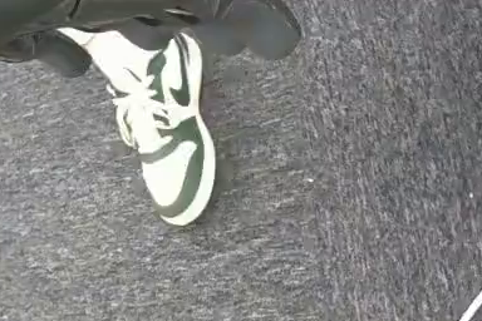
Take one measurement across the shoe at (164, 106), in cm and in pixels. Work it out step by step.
True size ≈ 11.1 cm
Opposite edges: (118, 131), (203, 87)
Size in pixels = √((203 − 118)² + (131 − 87)²) = 96 px
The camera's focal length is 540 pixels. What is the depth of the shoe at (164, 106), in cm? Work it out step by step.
Depth = focal length × true size / size in pixels = 540 × 11.1 / 96 = 62.4 cm
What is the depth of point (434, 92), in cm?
52.2
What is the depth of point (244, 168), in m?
0.60
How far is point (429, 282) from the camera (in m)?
0.49
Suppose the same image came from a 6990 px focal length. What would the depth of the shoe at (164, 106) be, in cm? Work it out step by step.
Depth = focal length × true size / size in pixels = 6990 × 11.1 / 96 = 808.2 cm
